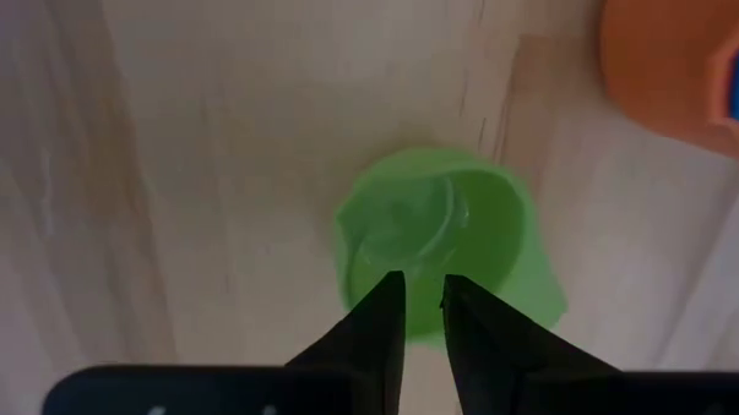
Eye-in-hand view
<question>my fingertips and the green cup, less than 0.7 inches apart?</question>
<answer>No</answer>
